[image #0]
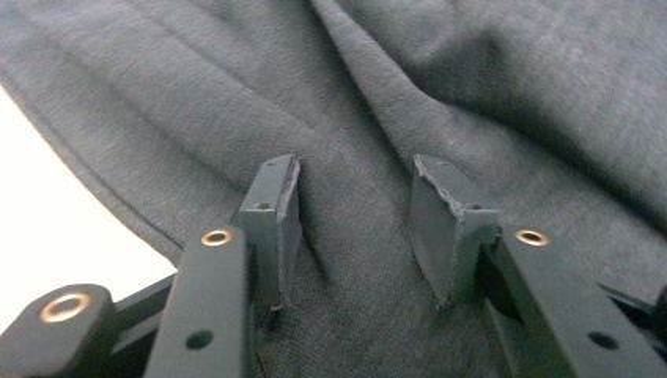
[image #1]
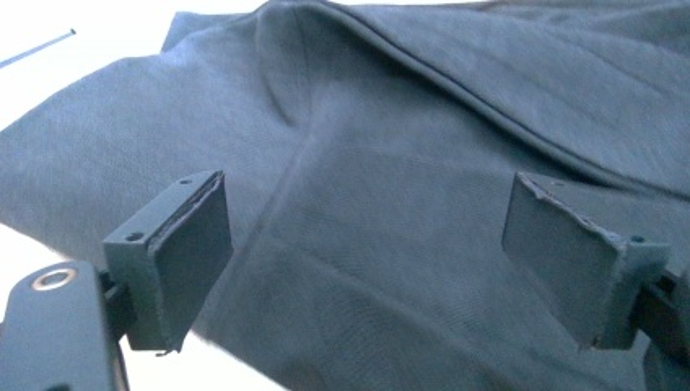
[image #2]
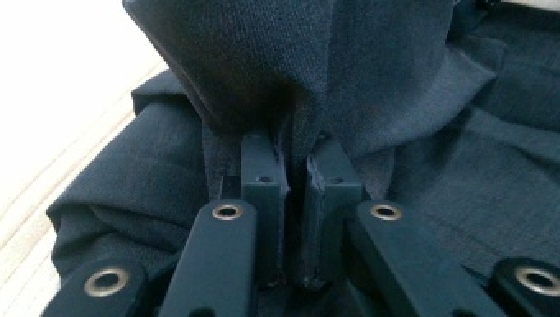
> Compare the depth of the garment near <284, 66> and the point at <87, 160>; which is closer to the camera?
garment near <284, 66>
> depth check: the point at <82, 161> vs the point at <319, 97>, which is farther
point at <82, 161>
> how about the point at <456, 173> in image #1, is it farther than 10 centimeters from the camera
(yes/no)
yes
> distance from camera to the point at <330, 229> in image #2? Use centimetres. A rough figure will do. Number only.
8
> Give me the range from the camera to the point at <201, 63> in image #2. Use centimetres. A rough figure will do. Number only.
9
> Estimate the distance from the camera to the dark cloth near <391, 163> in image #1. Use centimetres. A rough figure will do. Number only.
20
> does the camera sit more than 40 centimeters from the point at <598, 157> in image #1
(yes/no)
no
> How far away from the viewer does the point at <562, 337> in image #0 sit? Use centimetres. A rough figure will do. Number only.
5
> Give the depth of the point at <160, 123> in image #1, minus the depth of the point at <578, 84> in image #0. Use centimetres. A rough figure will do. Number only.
10
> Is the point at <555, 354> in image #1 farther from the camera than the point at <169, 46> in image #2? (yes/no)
yes
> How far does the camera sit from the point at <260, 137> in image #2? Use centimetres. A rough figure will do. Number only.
11
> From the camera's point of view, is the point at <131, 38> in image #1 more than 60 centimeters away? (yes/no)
no
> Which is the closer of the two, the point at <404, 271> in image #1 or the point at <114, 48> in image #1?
point at <404, 271> in image #1
